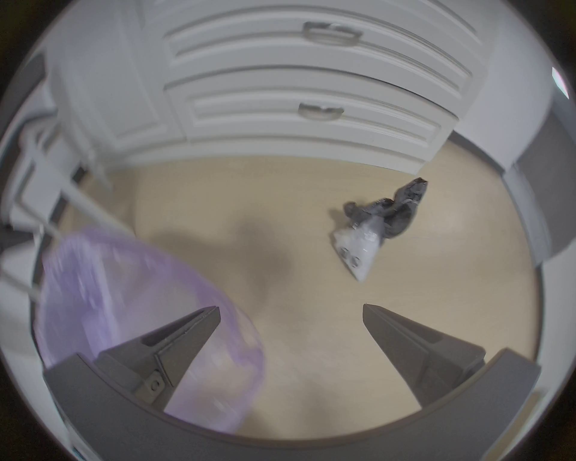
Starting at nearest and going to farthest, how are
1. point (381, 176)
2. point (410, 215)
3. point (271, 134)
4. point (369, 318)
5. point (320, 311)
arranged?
point (369, 318), point (410, 215), point (320, 311), point (271, 134), point (381, 176)

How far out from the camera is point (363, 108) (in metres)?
0.298

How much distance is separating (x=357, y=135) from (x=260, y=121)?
10.59 inches

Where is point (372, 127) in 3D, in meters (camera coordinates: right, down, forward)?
(0.229, -0.280, 0.341)

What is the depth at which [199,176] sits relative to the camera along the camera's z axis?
0.432 m

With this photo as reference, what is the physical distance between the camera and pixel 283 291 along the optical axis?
29.8 cm

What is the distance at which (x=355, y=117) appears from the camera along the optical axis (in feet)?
1.061

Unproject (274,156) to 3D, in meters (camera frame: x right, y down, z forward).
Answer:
(-0.042, -0.240, 0.470)

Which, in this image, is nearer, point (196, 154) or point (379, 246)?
point (379, 246)

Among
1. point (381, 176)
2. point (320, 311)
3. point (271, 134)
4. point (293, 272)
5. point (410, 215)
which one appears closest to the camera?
point (410, 215)

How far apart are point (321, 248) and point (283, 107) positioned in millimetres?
353

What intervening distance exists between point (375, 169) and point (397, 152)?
0.093m

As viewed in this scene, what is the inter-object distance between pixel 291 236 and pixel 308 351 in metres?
0.240

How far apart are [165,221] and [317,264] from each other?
0.416 metres

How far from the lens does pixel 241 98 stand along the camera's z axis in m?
0.298

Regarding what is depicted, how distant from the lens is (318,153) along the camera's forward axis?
45.4cm

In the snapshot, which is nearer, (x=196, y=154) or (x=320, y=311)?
(x=320, y=311)

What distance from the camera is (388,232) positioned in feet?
0.801

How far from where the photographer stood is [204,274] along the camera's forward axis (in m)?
0.308

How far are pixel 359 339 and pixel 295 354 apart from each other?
129 mm

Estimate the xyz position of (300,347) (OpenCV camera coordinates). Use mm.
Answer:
(23, 218, 249)

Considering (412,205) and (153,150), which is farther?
(153,150)

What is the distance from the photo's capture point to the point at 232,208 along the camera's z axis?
383 mm
